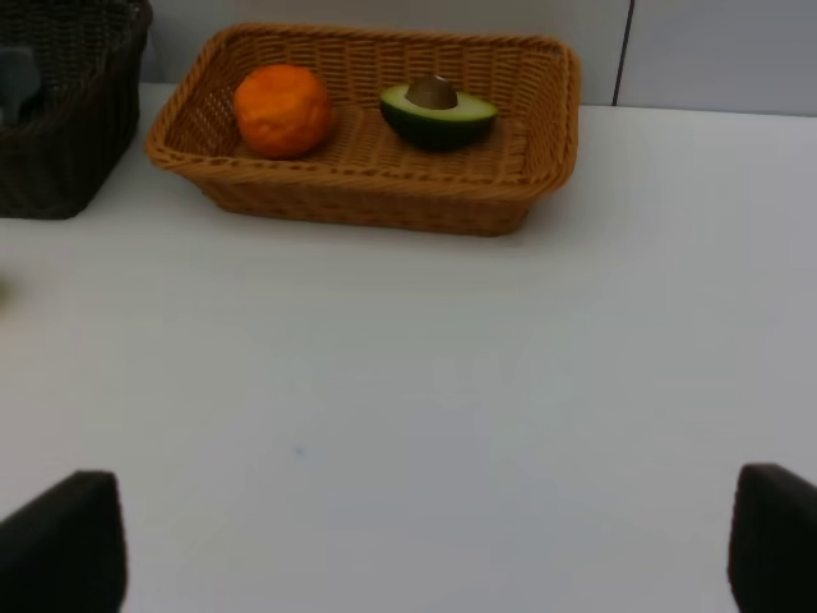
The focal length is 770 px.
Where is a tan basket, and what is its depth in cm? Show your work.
Location: (359, 206)
Opposite edges: (156, 118), (577, 139)
Size in the image = sqrt((577 - 156)^2 + (139 - 118)^2) = 422 px
True size: about 29.5 cm
Distance = focal length * true size / size in the image = 770 * 29.5 / 422 = 53.8 cm
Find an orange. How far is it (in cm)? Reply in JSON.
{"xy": [284, 111], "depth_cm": 56.3}
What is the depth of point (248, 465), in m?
0.431
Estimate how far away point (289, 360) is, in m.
0.483
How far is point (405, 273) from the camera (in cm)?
53.3
